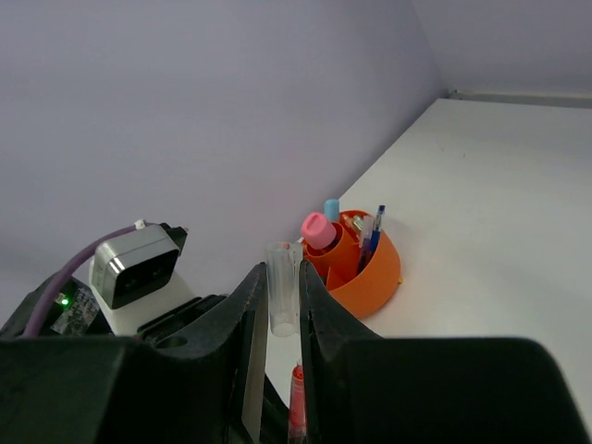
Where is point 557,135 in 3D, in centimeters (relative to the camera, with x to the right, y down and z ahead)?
(39.1, -13.5, 54.5)

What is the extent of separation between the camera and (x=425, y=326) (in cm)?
47.1

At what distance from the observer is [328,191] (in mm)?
780

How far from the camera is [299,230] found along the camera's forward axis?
78.3 cm

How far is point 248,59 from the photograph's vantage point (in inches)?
24.52

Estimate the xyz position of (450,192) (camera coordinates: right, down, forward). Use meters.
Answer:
(0.249, -0.052, 0.597)

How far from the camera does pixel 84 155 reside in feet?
1.86

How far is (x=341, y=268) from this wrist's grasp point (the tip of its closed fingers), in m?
0.37

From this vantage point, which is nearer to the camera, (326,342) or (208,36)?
(326,342)

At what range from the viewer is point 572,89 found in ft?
1.93

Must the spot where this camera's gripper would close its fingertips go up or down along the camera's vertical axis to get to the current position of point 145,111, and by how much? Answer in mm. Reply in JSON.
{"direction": "up", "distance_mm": 201}

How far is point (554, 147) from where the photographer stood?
1.749 ft

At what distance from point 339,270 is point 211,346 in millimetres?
449

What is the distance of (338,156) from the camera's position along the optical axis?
76.2 cm

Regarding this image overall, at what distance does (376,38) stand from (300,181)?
316 millimetres

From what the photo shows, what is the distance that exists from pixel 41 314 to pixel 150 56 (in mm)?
466

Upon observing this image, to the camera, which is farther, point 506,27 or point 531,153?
point 506,27

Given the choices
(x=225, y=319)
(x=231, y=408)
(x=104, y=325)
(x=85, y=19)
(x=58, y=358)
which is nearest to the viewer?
(x=58, y=358)

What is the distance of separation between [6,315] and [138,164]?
32.8cm

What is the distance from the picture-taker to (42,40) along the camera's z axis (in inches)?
19.48

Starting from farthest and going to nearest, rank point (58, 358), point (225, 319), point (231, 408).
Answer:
point (225, 319) > point (231, 408) > point (58, 358)

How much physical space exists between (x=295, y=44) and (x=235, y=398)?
0.68 metres

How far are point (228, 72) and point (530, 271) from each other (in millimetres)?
538

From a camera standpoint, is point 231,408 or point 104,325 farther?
point 104,325

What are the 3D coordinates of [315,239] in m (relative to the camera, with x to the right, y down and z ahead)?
(0.024, 0.019, 0.491)

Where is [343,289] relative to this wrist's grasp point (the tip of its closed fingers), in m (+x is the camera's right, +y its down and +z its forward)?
(0.065, 0.066, 0.327)

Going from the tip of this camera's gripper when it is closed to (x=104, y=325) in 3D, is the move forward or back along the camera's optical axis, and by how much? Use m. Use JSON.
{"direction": "forward", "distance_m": 0.111}
